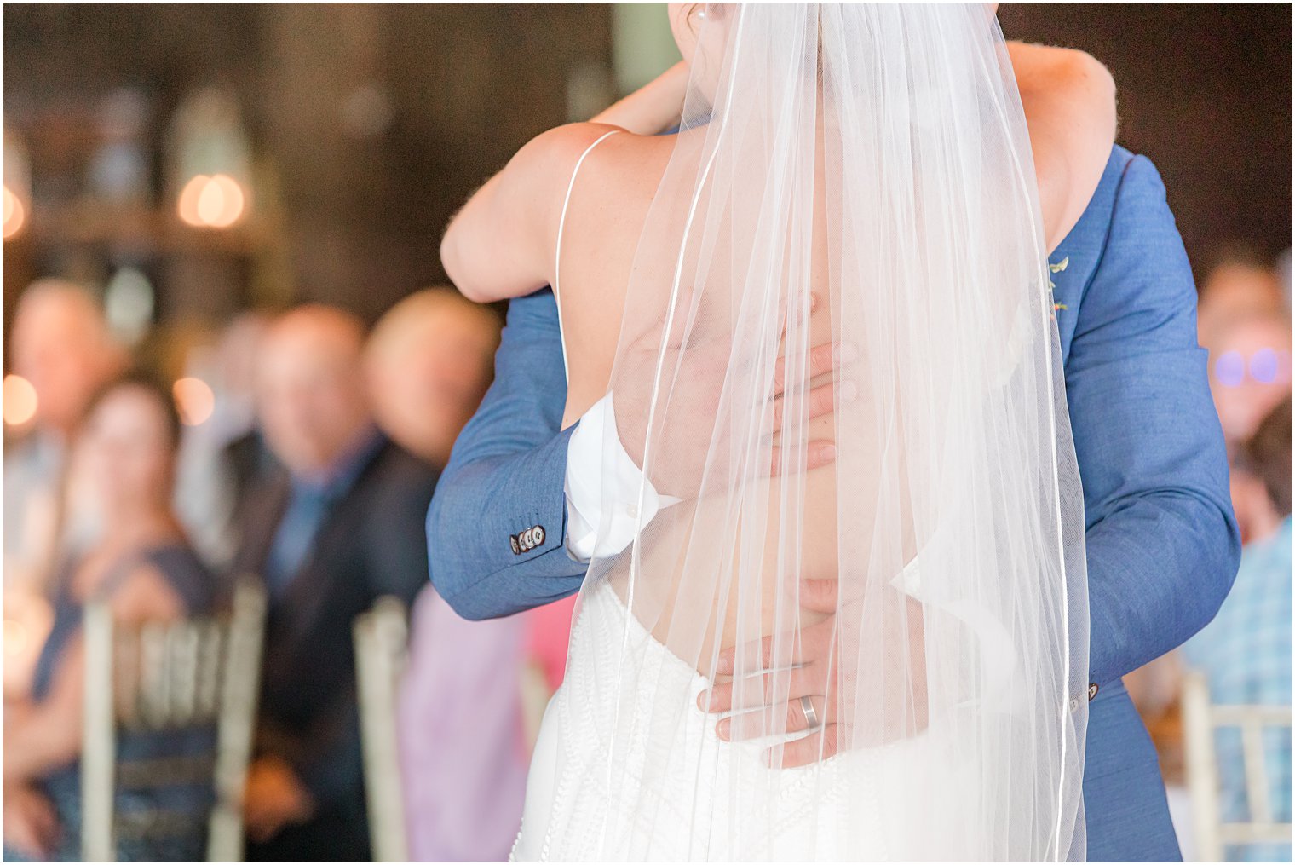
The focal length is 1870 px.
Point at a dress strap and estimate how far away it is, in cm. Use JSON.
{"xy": [558, 246], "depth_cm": 132.9}
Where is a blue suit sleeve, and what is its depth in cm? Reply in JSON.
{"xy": [1148, 441], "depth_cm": 138.5}
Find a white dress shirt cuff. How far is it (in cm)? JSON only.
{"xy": [605, 488], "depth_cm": 127.2}
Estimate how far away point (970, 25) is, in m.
1.264
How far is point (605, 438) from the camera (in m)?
1.273
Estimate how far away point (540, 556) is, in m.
1.370
